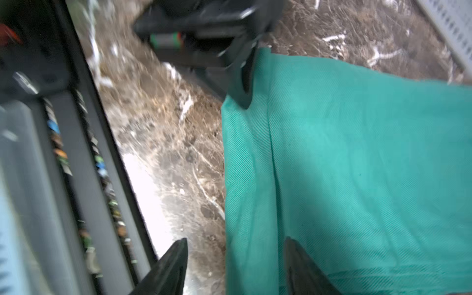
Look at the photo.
Query: Move the jaws to point at the fabric at (x=348, y=144): how far each way?
(A) left: 12.8 centimetres, then up: 1.0 centimetres (B) right: 12.8 centimetres, then up: 1.0 centimetres
Result: (B)
Query: What's the remaining forward stroke to the fabric at (x=348, y=144)?
(A) 10.8 centimetres (B) 17.0 centimetres (C) 4.3 centimetres (D) 6.8 centimetres
Result: (A)
